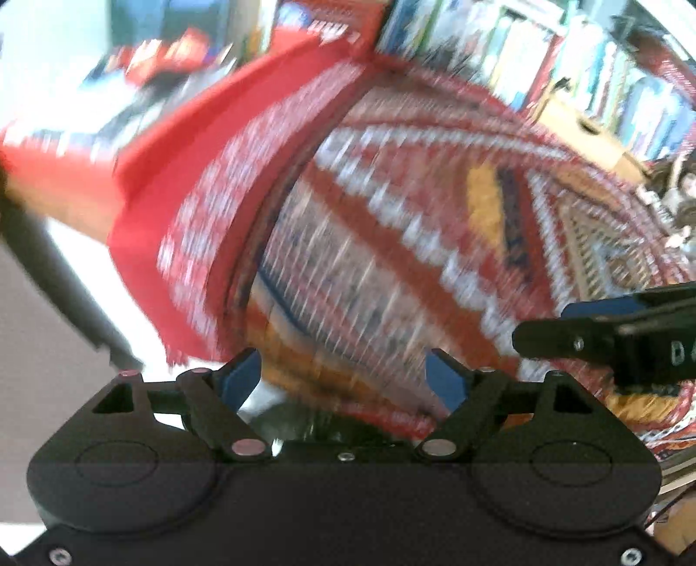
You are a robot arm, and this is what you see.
By my estimate, the surface at <466, 169> is 14.0 in from the camera.
The z-distance from the camera to the red patterned rug at <391, 244> is 10.1 in.
Along the camera's viewing axis, the surface at <531, 198> is 14.0 in out.
The front-to-back separation from the surface at <415, 271> back to the surface at <543, 261> is 1.7 in.
By my estimate, the surface at <336, 199> is 10.8 in from the camera.
Comparing how far the surface at <233, 534> and the surface at <404, 121> are from the camera, the nearer is the surface at <233, 534>.
